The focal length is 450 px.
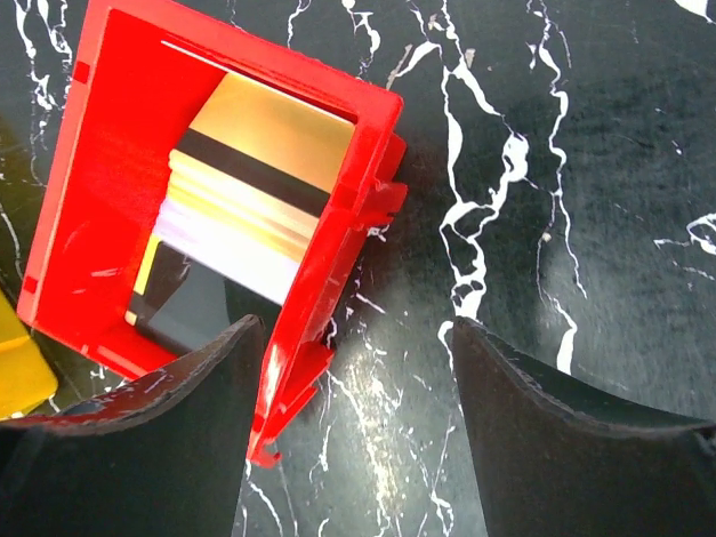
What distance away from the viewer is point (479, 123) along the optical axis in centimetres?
20.2

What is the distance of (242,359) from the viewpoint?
121 millimetres

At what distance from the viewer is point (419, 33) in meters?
0.20

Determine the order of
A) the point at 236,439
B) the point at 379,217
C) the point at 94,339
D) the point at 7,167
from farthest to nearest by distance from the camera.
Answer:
1. the point at 7,167
2. the point at 94,339
3. the point at 379,217
4. the point at 236,439

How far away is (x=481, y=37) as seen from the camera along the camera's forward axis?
7.75 inches

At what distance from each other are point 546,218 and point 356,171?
10.3 cm

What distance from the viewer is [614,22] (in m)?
0.18

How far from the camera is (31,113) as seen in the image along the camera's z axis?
0.27m

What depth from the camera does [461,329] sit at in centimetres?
13.5

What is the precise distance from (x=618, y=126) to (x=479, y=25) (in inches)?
2.93

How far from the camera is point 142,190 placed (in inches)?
8.22

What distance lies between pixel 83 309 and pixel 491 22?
0.750 ft

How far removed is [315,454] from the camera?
0.818ft

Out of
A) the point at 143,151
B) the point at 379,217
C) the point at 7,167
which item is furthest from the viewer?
the point at 7,167

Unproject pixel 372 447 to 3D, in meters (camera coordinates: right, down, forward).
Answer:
(0.008, 0.096, 0.239)

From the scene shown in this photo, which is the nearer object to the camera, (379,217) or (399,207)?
(379,217)

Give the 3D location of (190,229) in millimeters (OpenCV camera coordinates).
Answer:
(-82, -19, 220)

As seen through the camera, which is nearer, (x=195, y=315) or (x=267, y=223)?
(x=267, y=223)

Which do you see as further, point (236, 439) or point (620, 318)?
point (620, 318)

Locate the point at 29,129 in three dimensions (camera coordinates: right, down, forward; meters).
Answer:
(-0.201, -0.085, 0.274)

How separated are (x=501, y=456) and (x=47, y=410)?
1.061 ft

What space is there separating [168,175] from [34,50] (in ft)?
0.45

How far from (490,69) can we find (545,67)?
23 millimetres
